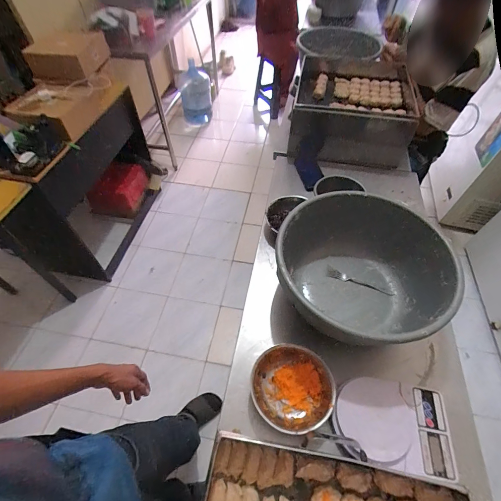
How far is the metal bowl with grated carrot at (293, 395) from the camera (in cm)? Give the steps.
Edge pixels: (292, 344), (292, 435)
True size ≈ 18.4 cm
Apparent size = 435 - 344 = 91 px
Focal length ≈ 290 px
Distance from the camera = focal length × true size / apparent size = 290 × 18.4 / 91 = 58.6 cm
